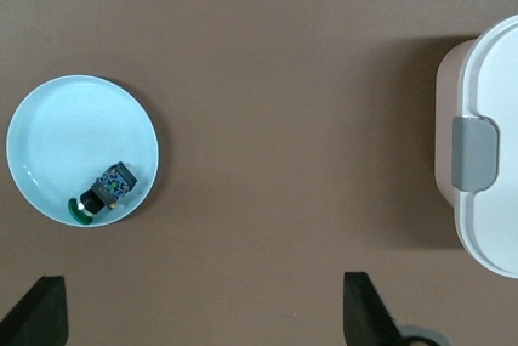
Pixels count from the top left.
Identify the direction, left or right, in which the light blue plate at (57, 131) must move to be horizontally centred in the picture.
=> right
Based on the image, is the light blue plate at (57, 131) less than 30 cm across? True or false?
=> true
